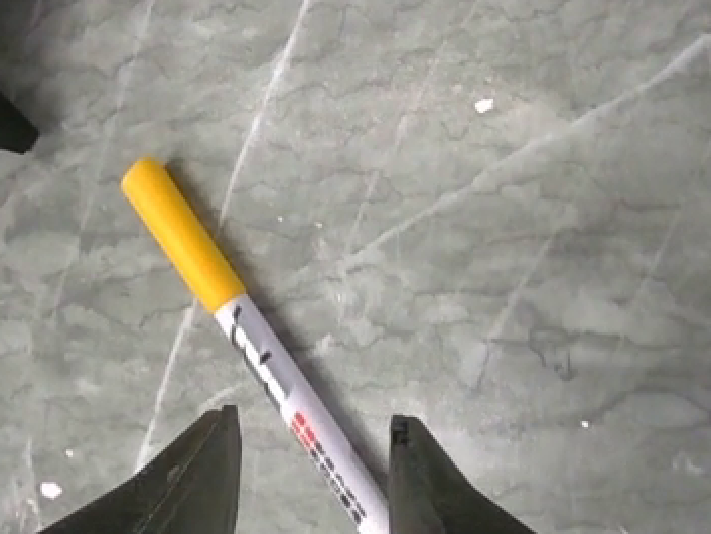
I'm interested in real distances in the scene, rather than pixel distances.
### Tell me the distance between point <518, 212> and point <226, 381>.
My estimate is 3.5 inches.

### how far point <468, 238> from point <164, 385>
3.8 inches

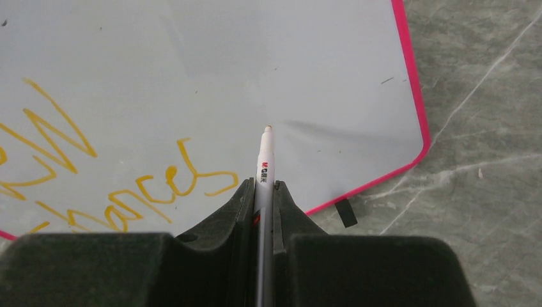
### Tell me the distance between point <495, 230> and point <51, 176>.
My estimate is 14.7 inches.

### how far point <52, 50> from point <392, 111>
8.9 inches

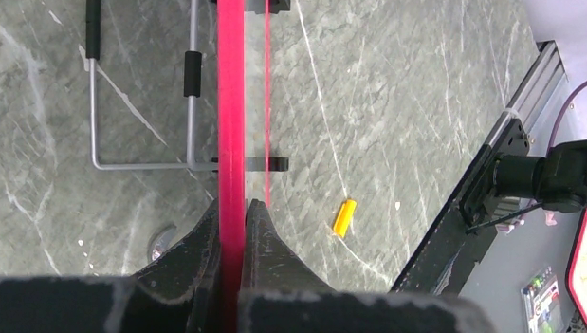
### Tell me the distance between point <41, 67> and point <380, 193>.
My estimate is 14.9 inches.

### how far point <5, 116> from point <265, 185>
8.6 inches

